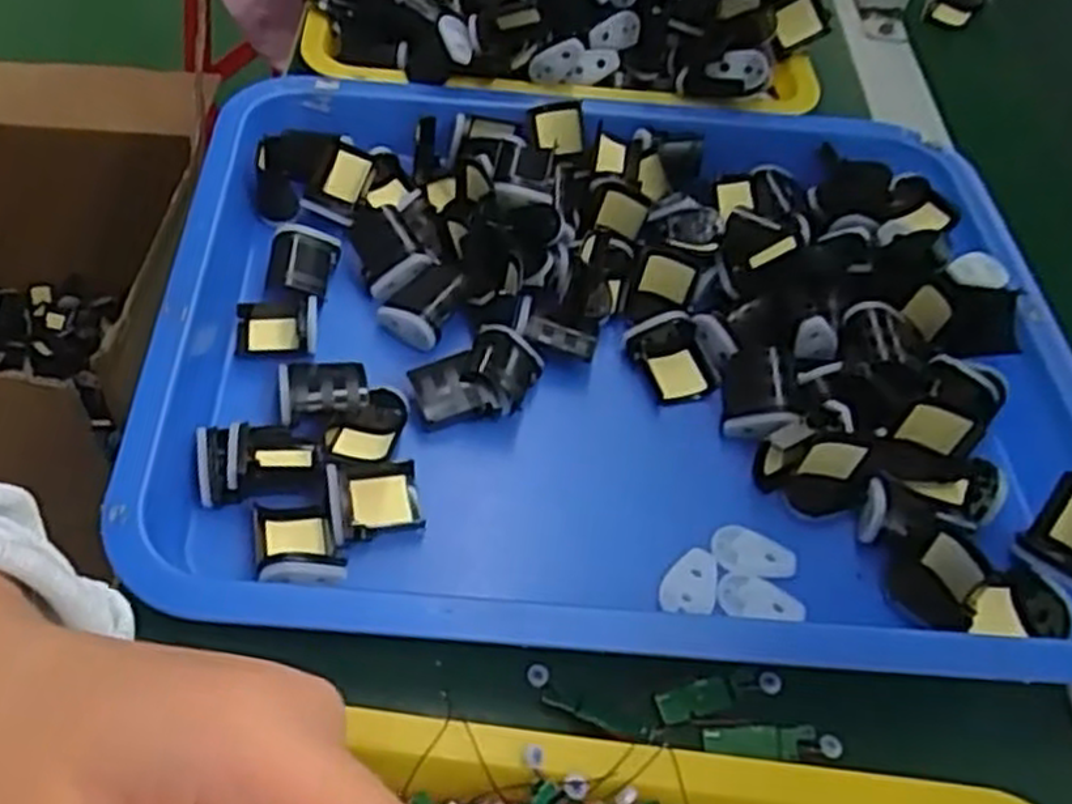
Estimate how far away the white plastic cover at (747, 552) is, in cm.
40.7
